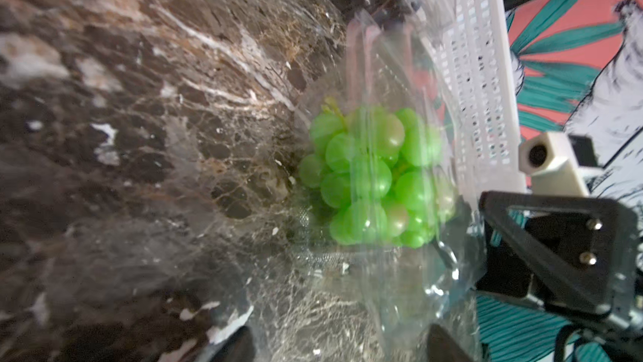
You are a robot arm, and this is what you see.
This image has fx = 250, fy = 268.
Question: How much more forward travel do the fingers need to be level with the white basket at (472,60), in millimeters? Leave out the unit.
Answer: 298

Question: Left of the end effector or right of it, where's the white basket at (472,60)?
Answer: right

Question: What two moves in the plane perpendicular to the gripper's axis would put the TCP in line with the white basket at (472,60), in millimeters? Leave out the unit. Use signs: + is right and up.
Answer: (173, 84)

